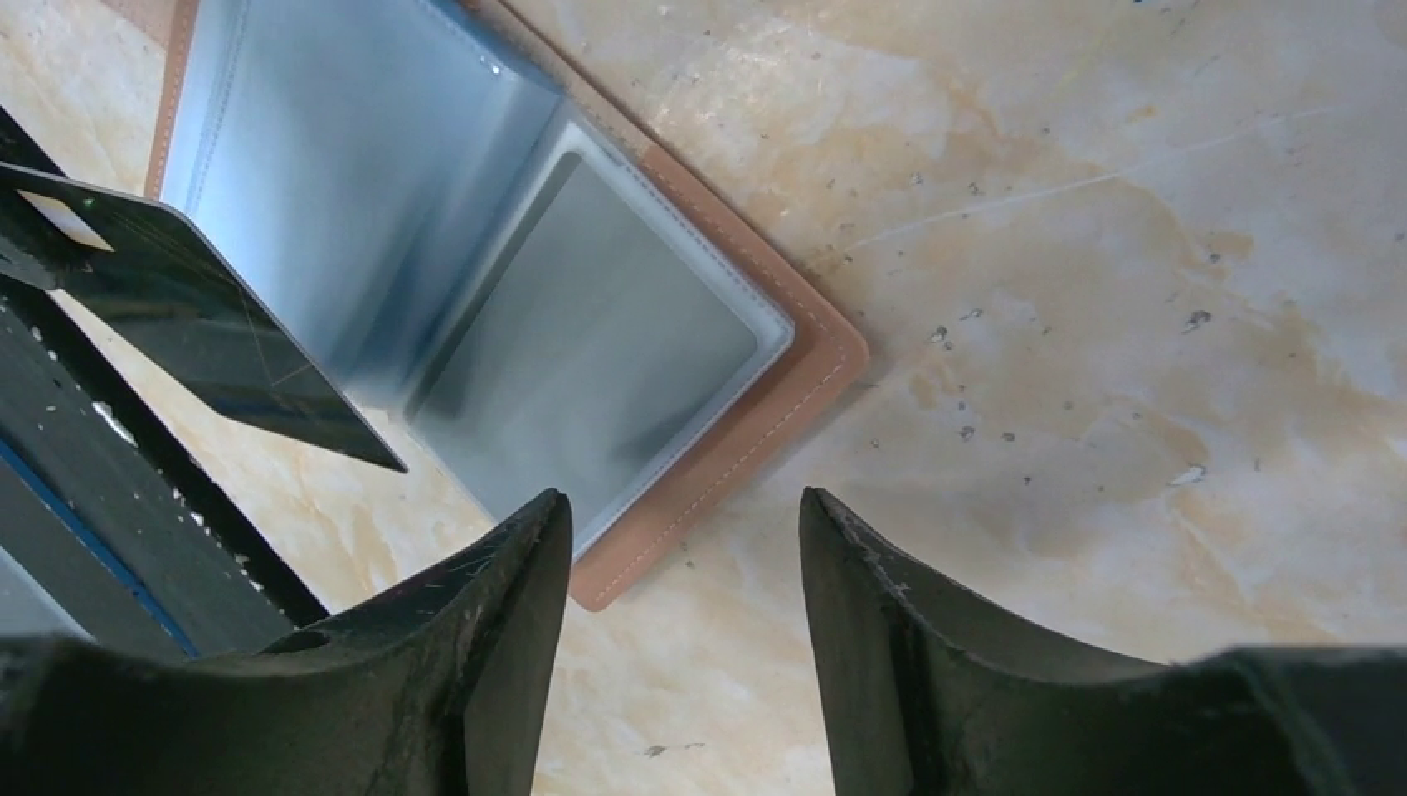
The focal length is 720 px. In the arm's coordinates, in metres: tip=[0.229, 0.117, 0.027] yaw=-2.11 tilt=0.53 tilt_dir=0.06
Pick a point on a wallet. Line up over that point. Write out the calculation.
Wallet: at (520, 286)
Where the gripper would land: (696, 484)
Offset right in the image: about -0.039 m
Offset up in the image: about 0.040 m
Image right, in the arm's axes = (cos(yaw), sin(yaw)) = (cos(-2.11), sin(-2.11)) = (-0.513, -0.858)
Image up, in the arm's axes = (-sin(yaw), cos(yaw)) = (0.858, -0.513)
Move = offset right * image right + offset up * image up = -0.039 * (-0.513, -0.858) + 0.040 * (0.858, -0.513) = (0.054, 0.013) m
Goal = tip + move = (0.229, 0.117) + (0.054, 0.013) = (0.283, 0.130) m
Length of the move = sqrt(0.054^2 + 0.013^2) = 0.056 m
Already lined up (within 0.02 m)? 0.056 >= 0.02, so no
